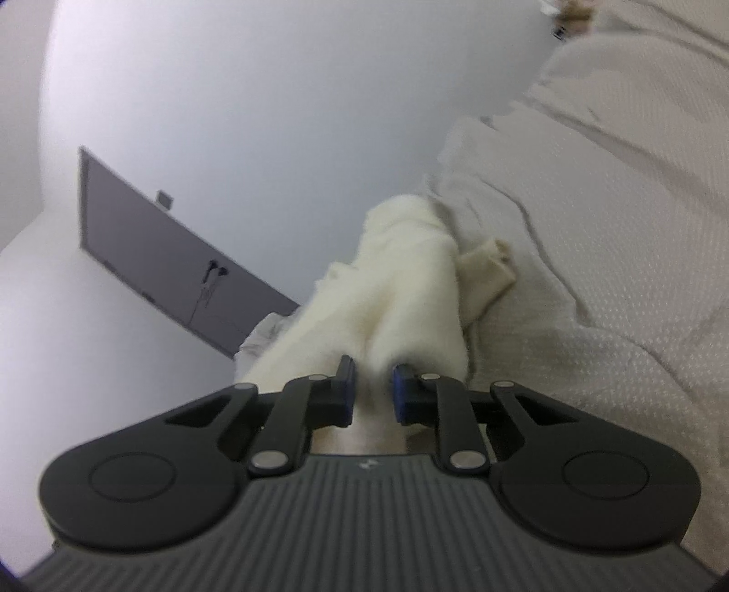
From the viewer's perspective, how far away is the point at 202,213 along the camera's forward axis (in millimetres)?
1470

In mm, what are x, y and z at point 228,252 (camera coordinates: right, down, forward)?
(-737, -183, 1620)

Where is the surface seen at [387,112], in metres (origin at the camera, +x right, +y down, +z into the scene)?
(0.047, -0.580, 1.026)

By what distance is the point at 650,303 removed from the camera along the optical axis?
0.538ft

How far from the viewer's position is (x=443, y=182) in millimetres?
608

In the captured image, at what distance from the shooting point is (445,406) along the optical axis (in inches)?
3.18

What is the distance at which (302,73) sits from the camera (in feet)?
3.18

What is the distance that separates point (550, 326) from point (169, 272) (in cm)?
212.6

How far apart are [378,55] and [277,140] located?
19.37 inches

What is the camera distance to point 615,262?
0.21 m

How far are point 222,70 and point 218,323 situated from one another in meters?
1.58

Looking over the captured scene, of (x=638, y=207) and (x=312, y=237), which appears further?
(x=312, y=237)

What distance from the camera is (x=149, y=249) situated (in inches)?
68.32

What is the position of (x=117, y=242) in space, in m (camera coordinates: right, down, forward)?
(-1.651, -0.297, 1.738)

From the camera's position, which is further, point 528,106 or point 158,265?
point 158,265

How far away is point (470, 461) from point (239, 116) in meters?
1.36

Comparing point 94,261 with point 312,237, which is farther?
point 94,261

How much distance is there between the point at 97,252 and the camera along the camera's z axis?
1850 millimetres

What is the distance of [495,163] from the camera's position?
0.46 meters

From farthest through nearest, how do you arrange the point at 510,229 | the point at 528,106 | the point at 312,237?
the point at 312,237, the point at 528,106, the point at 510,229

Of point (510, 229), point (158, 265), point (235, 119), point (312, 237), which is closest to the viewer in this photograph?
point (510, 229)

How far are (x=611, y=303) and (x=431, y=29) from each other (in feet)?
3.26

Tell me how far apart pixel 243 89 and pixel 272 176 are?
1.250 feet
